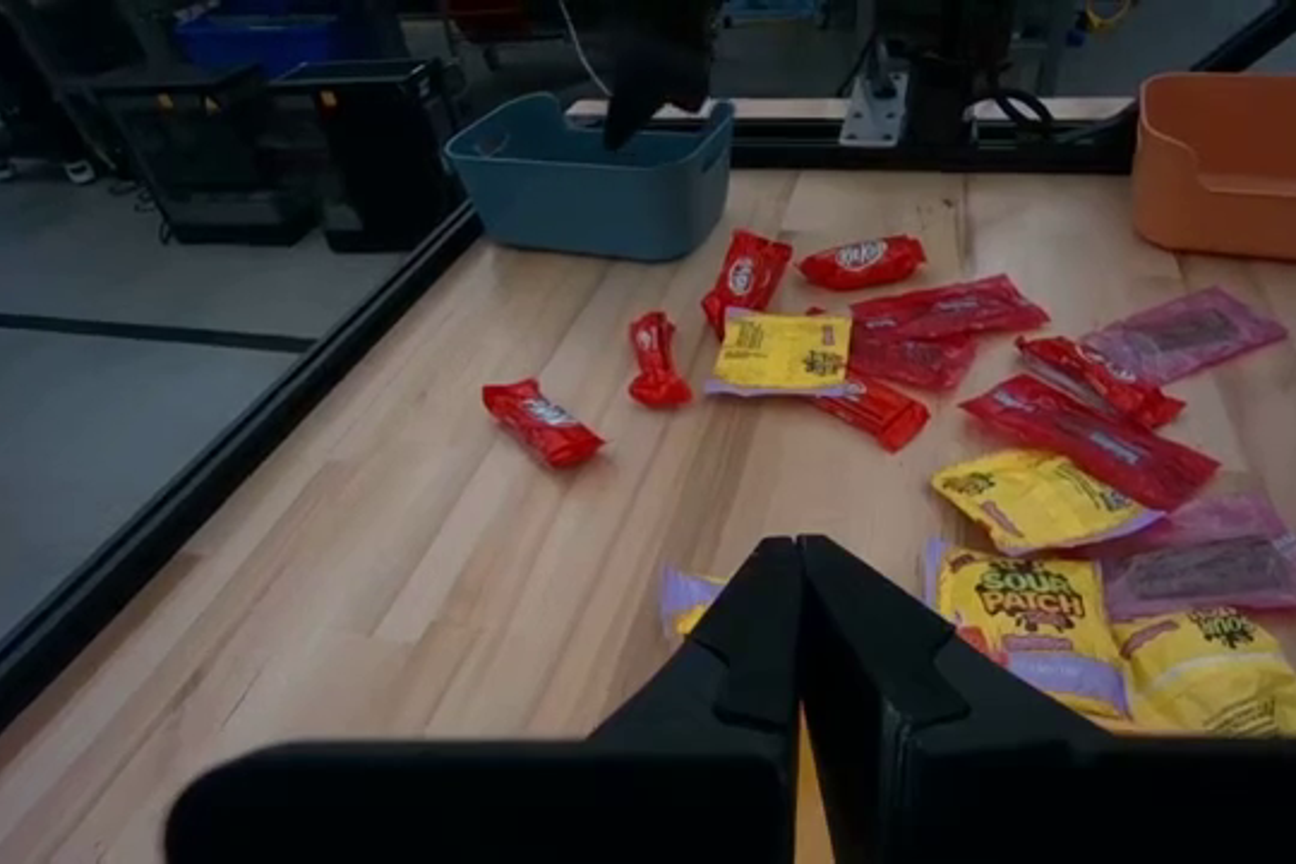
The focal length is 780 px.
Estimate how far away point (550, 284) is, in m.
0.571
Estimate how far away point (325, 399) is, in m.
0.484
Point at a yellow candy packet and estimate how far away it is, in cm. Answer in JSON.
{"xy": [783, 358], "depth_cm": 45.4}
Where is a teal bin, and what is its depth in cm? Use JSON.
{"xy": [570, 195], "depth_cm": 55.3}
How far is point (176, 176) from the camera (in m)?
2.526
